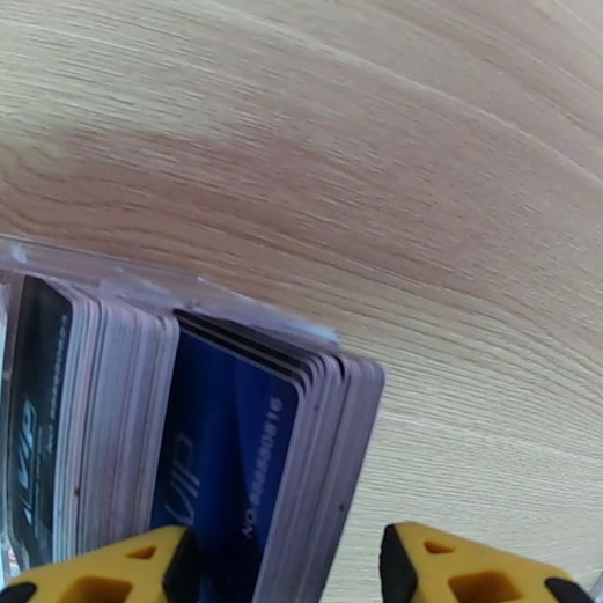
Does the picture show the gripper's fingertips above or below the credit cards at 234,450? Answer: Below
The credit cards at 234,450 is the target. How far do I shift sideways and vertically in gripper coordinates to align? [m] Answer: Left by 0.011 m and up by 0.023 m
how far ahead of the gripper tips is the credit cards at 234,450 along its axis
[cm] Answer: Approximately 0.6 cm
